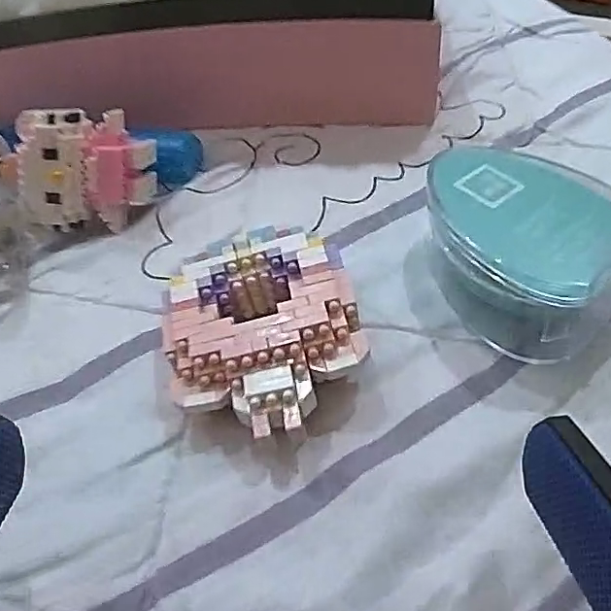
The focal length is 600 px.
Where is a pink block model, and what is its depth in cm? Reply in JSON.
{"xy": [257, 330], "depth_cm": 14.6}
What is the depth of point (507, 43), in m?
0.277
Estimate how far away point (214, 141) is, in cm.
24.2
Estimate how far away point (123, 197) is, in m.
0.204
